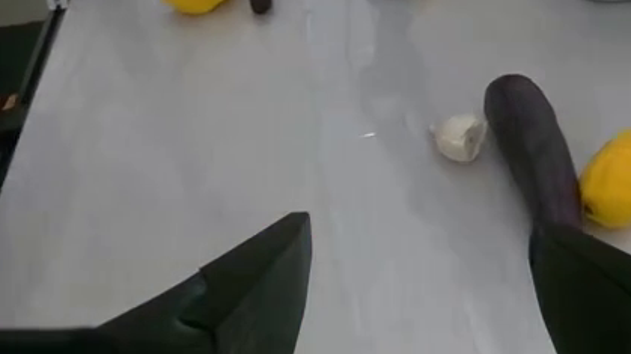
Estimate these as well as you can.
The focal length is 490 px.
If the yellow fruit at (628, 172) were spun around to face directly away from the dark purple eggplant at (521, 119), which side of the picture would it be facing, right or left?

Right

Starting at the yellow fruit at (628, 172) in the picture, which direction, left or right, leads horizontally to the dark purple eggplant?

Left

